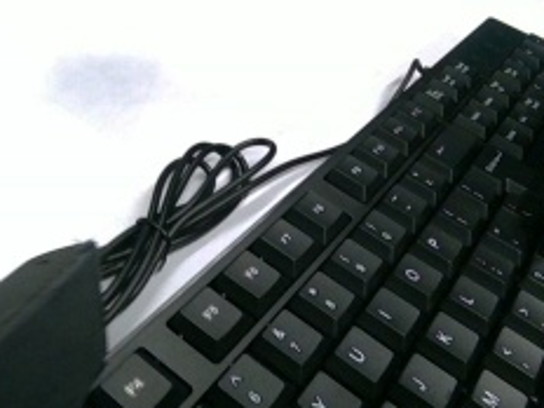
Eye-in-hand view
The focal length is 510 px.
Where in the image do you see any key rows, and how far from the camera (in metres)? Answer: <371, 301>, 0.158 m
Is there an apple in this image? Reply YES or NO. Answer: NO
